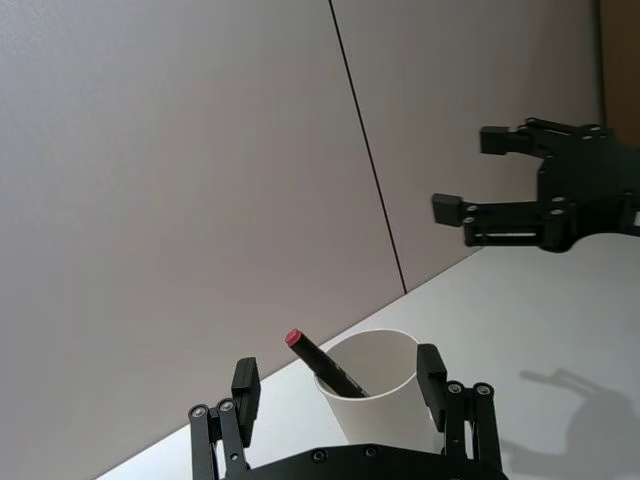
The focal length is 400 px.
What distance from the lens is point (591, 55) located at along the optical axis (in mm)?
767

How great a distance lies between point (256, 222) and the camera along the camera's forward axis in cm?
48.9

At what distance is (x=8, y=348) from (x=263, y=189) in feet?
1.001

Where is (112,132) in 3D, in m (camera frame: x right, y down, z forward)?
(-0.214, -0.104, 0.401)

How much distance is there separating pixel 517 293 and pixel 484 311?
0.061m

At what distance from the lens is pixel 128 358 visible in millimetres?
434

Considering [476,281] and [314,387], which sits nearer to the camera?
[314,387]

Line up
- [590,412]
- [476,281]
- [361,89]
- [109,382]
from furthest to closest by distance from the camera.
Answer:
[476,281] > [361,89] > [109,382] > [590,412]

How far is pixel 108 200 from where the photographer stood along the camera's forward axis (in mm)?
407

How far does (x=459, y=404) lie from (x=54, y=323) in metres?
0.405

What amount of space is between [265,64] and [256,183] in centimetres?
14.3

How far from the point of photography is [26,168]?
1.209 ft

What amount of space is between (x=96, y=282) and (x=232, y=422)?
1.072 feet

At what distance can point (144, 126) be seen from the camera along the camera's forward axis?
1.362ft

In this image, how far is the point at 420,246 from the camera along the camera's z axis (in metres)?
0.623

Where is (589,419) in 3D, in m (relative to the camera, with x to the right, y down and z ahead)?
(0.233, 0.161, 0.339)

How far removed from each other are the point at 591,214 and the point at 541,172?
35 mm

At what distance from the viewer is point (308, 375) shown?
0.500 metres

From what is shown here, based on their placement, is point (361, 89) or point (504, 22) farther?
point (504, 22)

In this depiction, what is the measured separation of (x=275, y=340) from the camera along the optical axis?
0.520 meters

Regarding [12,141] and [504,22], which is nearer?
[12,141]

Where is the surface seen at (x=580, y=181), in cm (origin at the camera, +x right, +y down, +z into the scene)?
(13.8, -2.8, 20.8)

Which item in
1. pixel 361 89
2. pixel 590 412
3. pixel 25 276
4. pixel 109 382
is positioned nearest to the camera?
pixel 590 412
